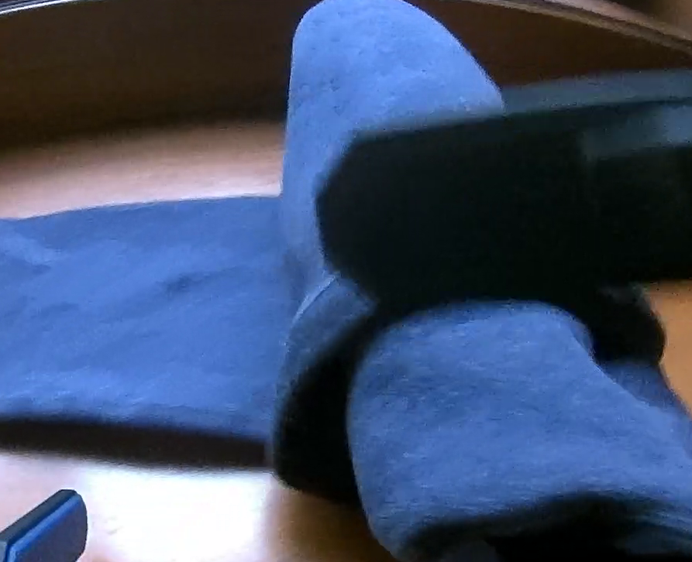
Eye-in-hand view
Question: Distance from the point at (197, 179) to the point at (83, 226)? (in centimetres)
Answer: 8.0 centimetres

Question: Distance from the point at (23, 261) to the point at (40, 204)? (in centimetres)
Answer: 6.6 centimetres

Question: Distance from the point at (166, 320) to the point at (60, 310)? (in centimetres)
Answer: 4.6 centimetres

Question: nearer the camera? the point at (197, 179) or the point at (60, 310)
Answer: the point at (60, 310)

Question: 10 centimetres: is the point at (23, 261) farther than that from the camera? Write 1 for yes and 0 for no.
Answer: 1

